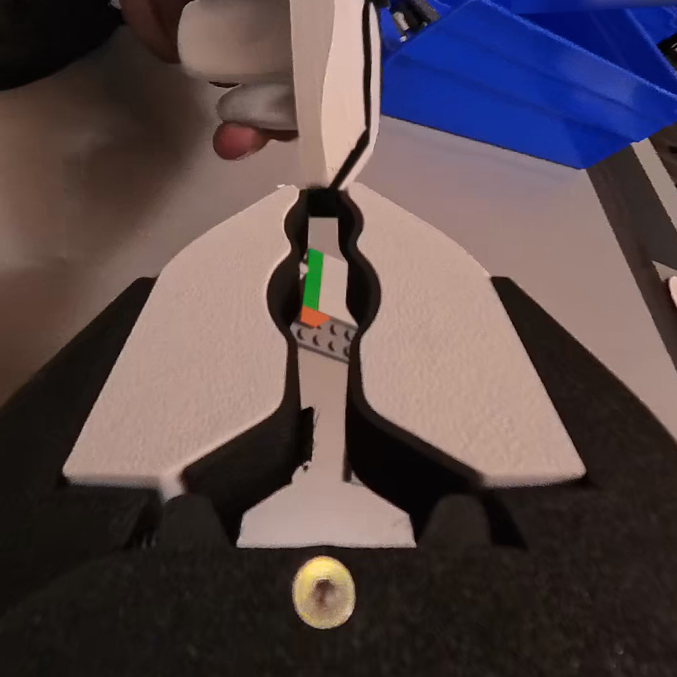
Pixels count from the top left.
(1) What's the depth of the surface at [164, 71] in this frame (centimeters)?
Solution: 24
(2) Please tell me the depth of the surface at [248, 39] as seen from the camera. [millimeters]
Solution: 136
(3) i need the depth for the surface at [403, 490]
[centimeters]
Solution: 8
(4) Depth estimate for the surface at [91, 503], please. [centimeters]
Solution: 7
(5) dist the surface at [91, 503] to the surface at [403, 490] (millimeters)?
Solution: 40
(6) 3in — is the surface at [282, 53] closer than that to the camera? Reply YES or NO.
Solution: NO
